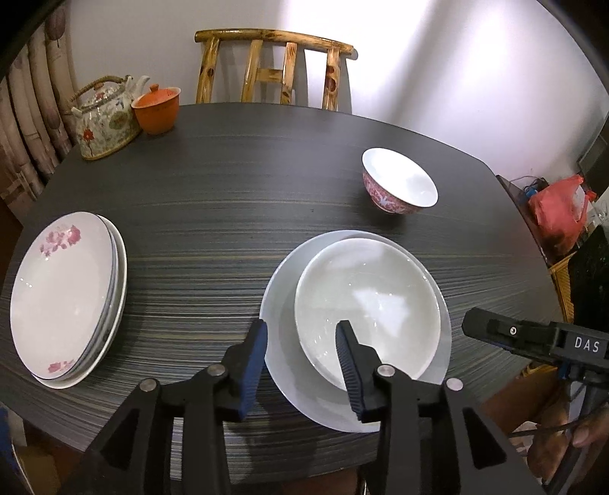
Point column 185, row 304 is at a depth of 18.8 centimetres.
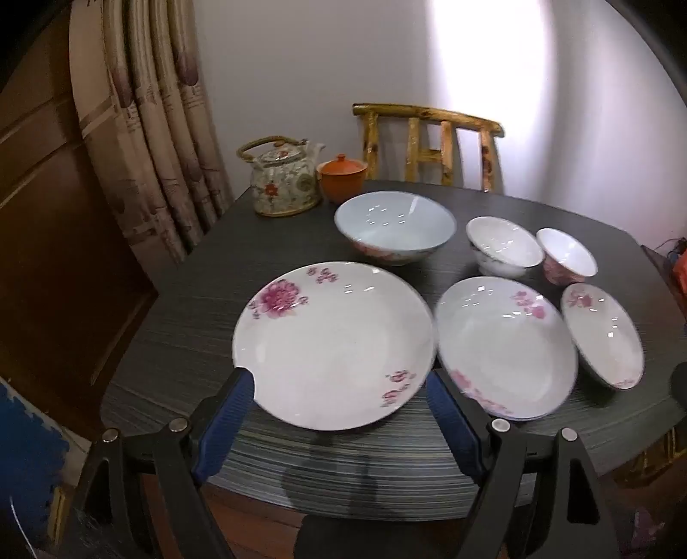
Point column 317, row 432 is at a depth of 19.8 centimetres.
